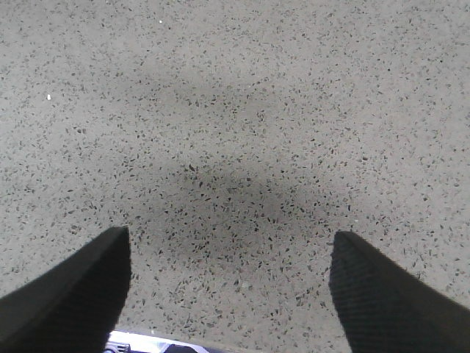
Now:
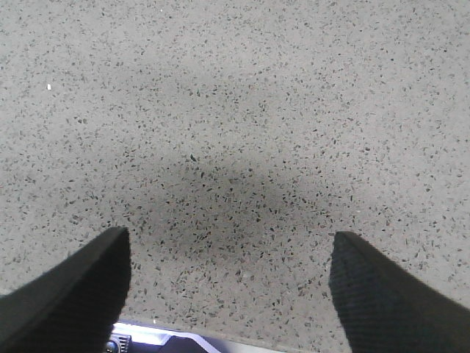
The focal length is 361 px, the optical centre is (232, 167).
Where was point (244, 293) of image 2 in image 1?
[242, 303]
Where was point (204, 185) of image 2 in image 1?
[203, 195]
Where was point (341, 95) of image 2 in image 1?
[339, 105]
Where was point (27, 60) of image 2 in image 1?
[27, 71]
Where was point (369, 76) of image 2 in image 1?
[366, 86]
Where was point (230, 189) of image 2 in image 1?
[229, 198]
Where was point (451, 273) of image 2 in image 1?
[449, 282]
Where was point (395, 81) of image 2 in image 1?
[392, 92]
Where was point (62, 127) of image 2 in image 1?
[61, 137]
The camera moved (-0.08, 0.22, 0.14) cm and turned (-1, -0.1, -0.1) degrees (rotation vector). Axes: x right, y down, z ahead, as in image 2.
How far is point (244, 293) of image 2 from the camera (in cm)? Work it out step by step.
Match in image 1: (242, 303)
Lens distortion: small
With the camera's turn undone = (242, 303) rotated by (1, 0.1, 0.1) degrees = (242, 296)
Shift in y = 296 - 293 = 3 px, too small to triangulate
Estimated depth ≈ 21.9 cm
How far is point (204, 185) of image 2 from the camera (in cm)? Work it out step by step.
Match in image 1: (203, 195)
Lens distortion: small
With the camera's turn undone = (203, 195) rotated by (1, 0.1, 0.1) degrees = (204, 189)
Shift in y = 189 - 185 = 4 px, too small to triangulate
Estimated depth ≈ 24.0 cm
